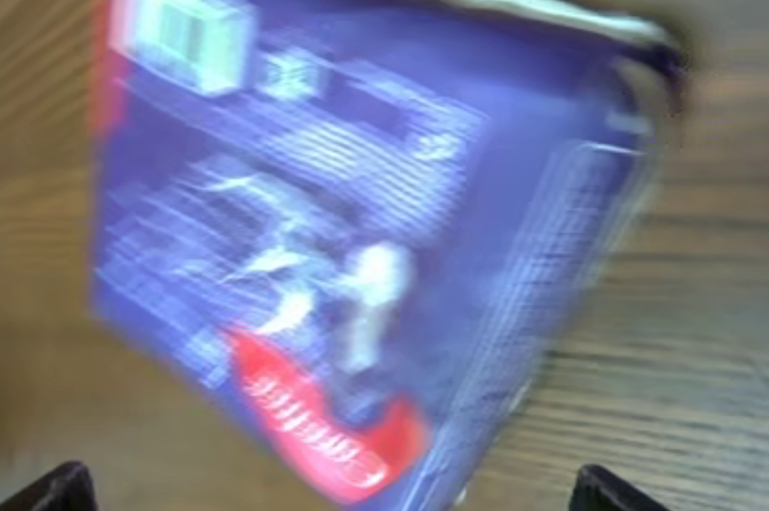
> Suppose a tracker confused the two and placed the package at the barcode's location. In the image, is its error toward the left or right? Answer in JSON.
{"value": "left"}
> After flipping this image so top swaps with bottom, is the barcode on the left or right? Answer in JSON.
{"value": "left"}
